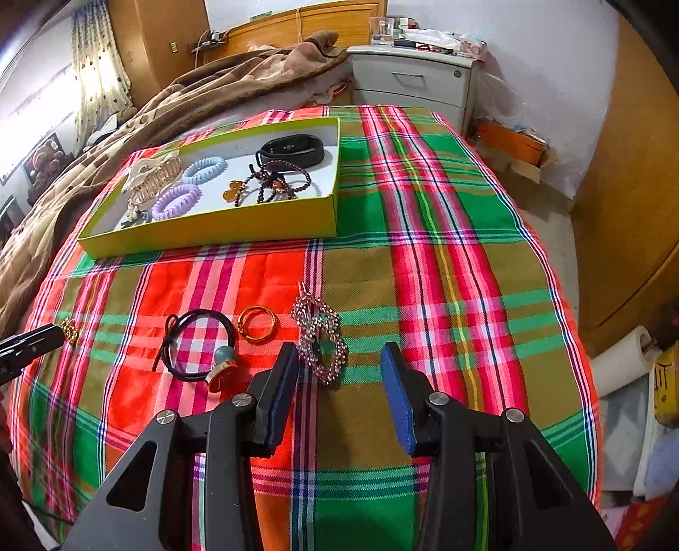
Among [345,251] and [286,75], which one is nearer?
[345,251]

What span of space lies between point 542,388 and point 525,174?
1.027 m

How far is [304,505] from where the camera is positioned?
0.084 meters

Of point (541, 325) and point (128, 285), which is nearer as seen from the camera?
point (541, 325)

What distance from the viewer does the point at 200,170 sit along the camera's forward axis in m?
0.259

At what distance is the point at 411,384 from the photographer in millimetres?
87

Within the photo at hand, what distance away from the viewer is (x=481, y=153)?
822 millimetres

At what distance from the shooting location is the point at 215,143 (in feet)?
0.818

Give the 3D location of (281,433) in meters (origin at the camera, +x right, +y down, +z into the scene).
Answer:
(-0.019, 0.050, 0.076)

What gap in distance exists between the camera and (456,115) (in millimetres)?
627

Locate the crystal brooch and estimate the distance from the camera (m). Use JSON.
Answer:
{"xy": [320, 339], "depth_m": 0.135}

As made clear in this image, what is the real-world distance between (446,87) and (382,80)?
0.211 m

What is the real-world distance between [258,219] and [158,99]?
1405 mm

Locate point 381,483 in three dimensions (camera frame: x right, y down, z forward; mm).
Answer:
(19, 87, 88)

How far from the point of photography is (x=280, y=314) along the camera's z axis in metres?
0.145

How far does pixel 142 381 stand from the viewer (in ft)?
0.399

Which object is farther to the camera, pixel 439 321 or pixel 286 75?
pixel 286 75

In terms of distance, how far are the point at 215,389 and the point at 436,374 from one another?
0.111m
